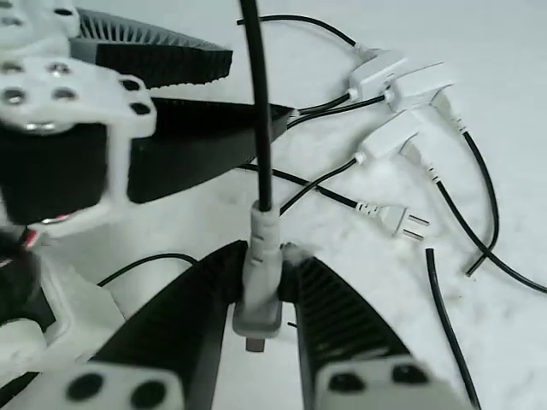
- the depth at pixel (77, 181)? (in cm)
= 9.2
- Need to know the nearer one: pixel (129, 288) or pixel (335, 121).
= pixel (129, 288)
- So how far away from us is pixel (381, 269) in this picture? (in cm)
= 27.5
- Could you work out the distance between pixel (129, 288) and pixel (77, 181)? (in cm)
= 21.0
